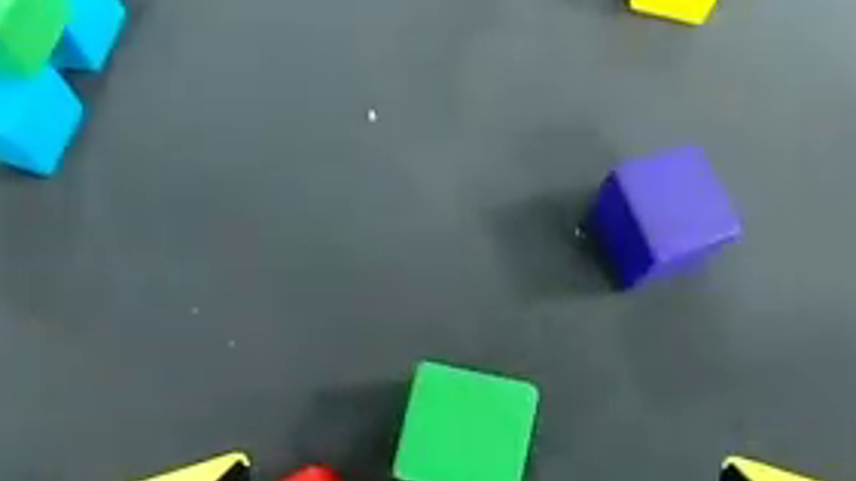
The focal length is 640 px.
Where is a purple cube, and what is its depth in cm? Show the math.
Location: (659, 217)
Endpoints: (634, 158), (684, 266)
Size in pixels = sqrt((684 - 634)**2 + (266 - 158)**2) = 119 px
Real size ~ 3.3 cm
Distance = focal length * real size / size in pixels = 640 * 3.3 / 119 = 17.7 cm
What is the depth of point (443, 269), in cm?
19.3
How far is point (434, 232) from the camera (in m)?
0.198
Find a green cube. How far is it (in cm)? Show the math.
Location: (470, 418)
Endpoints: (406, 419), (528, 445)
Size in pixels = sqrt((528 - 406)**2 + (445 - 419)**2) = 125 px
Real size ~ 3.0 cm
Distance = focal length * real size / size in pixels = 640 * 3.0 / 125 = 15.4 cm
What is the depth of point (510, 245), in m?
0.198
